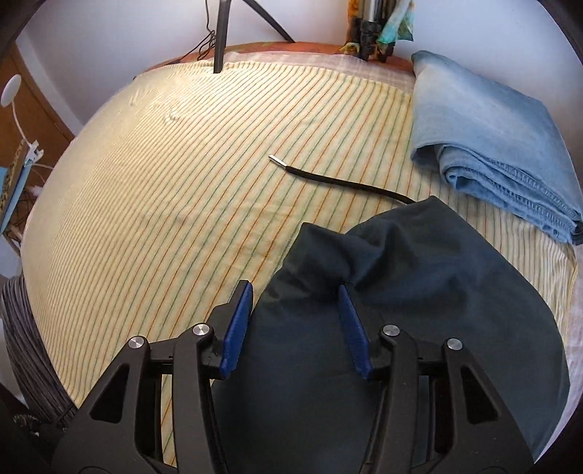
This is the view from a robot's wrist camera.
Please give distance of the spot at (127, 226) from the pants at pixel (419, 291). 23.5 cm
Please give distance of the spot at (237, 323) from the spot at (106, 160). 31.3 cm
Please give distance of the spot at (424, 148) from the spot at (156, 196). 24.1 cm
